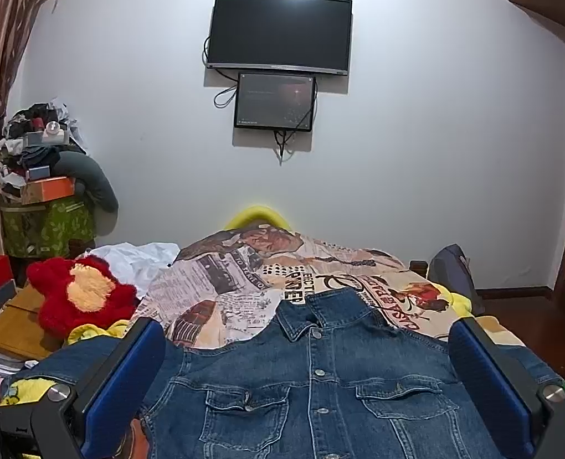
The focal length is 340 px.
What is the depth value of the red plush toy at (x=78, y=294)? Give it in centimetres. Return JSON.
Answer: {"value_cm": 68.6}
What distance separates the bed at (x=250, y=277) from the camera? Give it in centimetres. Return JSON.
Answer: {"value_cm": 94.2}
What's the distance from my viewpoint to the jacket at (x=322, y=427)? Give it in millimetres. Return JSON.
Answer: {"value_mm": 371}
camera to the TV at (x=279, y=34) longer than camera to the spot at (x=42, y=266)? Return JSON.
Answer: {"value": true}
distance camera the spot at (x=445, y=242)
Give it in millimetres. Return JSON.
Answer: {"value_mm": 1902}
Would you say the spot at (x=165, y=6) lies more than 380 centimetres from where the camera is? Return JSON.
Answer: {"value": false}
